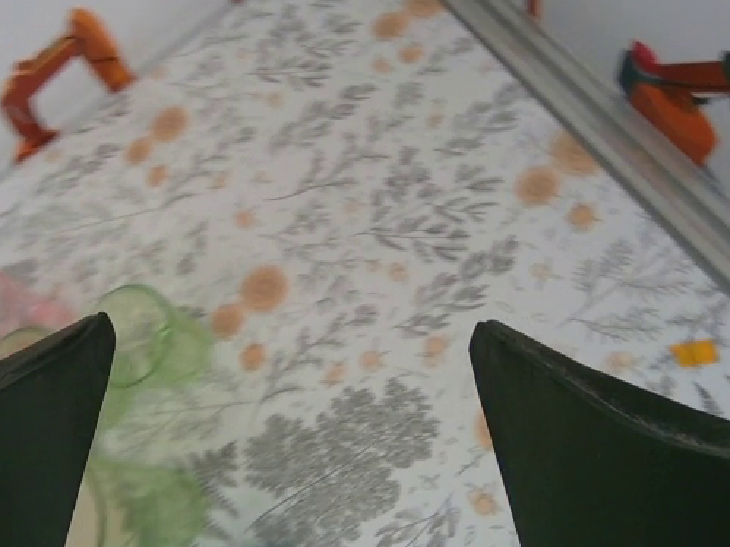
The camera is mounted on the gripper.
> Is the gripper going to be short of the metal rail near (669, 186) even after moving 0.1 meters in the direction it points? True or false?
true
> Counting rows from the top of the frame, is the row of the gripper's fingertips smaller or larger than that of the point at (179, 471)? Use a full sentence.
The row number is smaller for the gripper's fingertips.
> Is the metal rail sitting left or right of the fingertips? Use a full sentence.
The metal rail is positioned to the gripper's right.
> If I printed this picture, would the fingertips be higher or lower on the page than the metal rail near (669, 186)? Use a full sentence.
The fingertips are lower in the picture.
